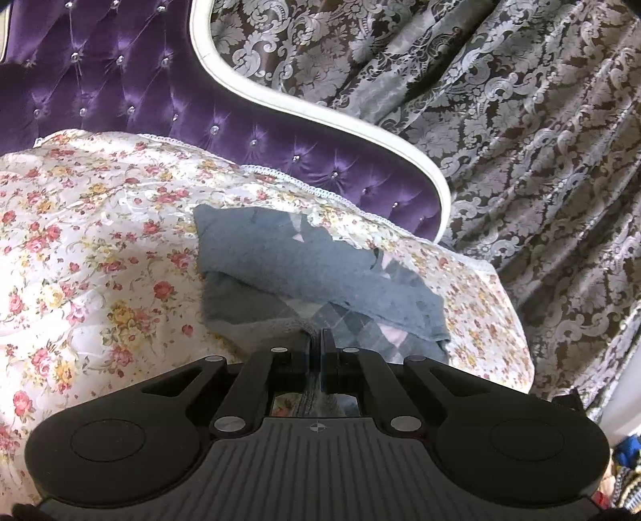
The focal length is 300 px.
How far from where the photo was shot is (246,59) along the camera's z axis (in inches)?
19.39

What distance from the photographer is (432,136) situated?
0.646m

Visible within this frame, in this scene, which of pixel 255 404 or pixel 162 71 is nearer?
pixel 255 404

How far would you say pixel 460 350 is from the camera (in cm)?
48.2

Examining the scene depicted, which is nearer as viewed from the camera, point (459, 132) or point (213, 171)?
point (213, 171)

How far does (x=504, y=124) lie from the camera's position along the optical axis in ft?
1.992

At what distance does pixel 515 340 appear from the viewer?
649 mm

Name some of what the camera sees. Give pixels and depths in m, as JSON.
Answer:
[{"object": "grey garment", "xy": [321, 272], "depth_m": 0.428}, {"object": "grey-and-brown damask curtain", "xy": [541, 160], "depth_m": 0.642}, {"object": "floral bedspread", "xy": [80, 240], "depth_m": 0.259}, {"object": "purple tufted headboard", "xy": [120, 88], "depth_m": 0.399}]

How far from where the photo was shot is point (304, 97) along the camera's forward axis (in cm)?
57.0

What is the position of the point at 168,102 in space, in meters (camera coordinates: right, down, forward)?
(-0.290, -0.321, 0.466)

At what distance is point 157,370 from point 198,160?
1.232 ft

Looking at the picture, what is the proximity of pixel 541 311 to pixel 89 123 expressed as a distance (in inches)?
48.54

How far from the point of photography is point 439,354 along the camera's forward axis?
427mm

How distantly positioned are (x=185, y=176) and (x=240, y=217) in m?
0.127

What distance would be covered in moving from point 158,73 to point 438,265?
753 millimetres

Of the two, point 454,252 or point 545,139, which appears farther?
point 454,252

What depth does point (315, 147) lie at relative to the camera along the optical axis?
596mm

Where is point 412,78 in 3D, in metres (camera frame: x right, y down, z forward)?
(0.204, -0.403, 0.521)
